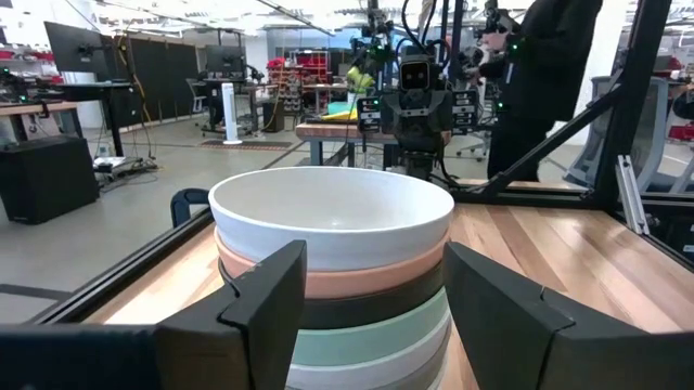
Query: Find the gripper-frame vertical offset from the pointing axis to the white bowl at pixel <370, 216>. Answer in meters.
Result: 0.058 down
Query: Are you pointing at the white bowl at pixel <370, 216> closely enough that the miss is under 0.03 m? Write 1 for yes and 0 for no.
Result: 0
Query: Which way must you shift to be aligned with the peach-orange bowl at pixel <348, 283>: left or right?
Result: left
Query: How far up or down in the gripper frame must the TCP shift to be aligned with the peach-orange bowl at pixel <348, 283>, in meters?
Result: 0.047 down
